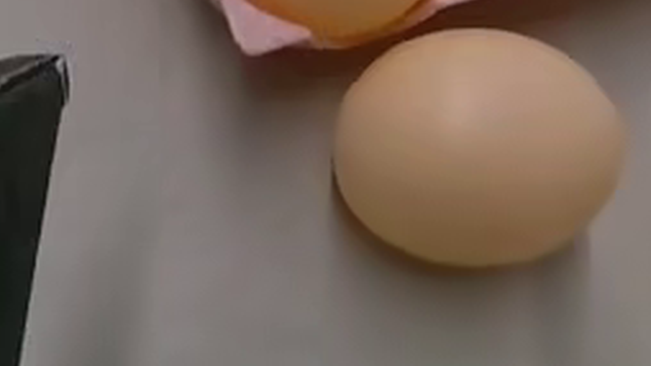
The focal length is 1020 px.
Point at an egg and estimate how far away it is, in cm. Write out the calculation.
Location: (480, 144)
Opposite edges: (334, 149), (624, 149)
Span in pixels = 624 - 334 = 290 px
True span ≈ 4.7 cm
Depth = focal length * true span / span in pixels = 1020 * 4.7 / 290 = 16.5 cm
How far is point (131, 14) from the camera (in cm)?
18.0
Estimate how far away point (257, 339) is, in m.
0.15
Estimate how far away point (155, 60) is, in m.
0.18
